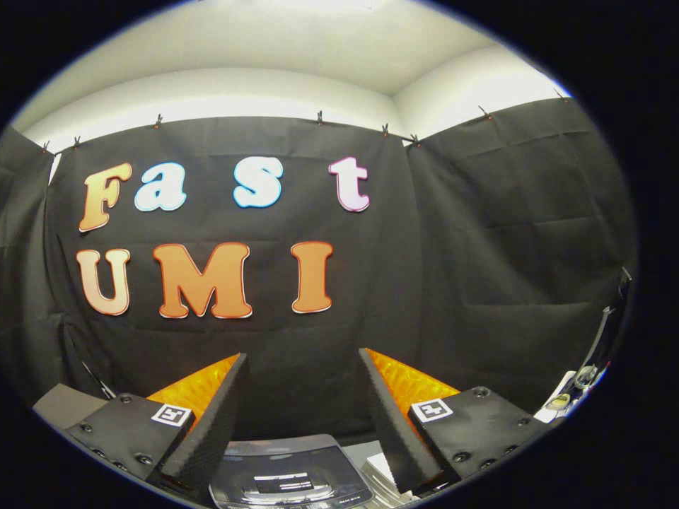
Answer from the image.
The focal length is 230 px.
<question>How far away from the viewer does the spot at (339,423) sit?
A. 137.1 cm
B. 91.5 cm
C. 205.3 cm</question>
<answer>B</answer>
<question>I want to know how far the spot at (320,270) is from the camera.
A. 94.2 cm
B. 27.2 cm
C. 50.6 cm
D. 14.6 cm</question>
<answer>A</answer>
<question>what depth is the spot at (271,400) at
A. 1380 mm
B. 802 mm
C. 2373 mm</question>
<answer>B</answer>
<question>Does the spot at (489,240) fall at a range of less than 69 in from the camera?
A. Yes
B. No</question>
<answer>A</answer>
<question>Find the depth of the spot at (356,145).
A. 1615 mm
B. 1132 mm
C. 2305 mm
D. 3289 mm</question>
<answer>B</answer>
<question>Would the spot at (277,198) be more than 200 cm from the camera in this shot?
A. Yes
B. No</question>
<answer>B</answer>
